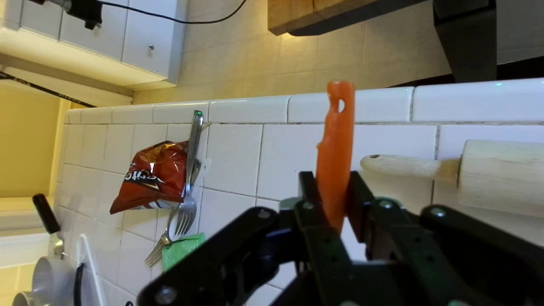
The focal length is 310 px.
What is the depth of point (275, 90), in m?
1.780
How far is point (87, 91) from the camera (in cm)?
243.8
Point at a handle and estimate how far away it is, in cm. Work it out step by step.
Pixel: (48, 218)
Edge pixels: (36, 194), (55, 232)
Apparent size = sqrt((55 - 36)**2 + (232 - 194)**2) = 42 px
Real size ~ 11.6 cm
Distance from the camera = focal length * real size / apparent size = 310 * 11.6 / 42 = 85.6 cm
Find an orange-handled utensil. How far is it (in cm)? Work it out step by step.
Pixel: (335, 147)
Edge pixels: (317, 154), (351, 158)
Apparent size = sqrt((351 - 317)**2 + (158 - 154)**2) = 34 px
Real size ~ 1.7 cm
Distance from the camera = focal length * real size / apparent size = 310 * 1.7 / 34 = 15.5 cm
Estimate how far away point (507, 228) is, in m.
0.273
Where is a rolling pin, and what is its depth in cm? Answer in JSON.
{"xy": [495, 173], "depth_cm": 23.4}
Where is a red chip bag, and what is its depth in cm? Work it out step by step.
Pixel: (154, 184)
Edge pixels: (145, 148), (152, 208)
Apparent size = sqrt((152 - 145)**2 + (208 - 148)**2) = 60 px
Real size ~ 10.2 cm
Distance from the camera = focal length * real size / apparent size = 310 * 10.2 / 60 = 52.7 cm
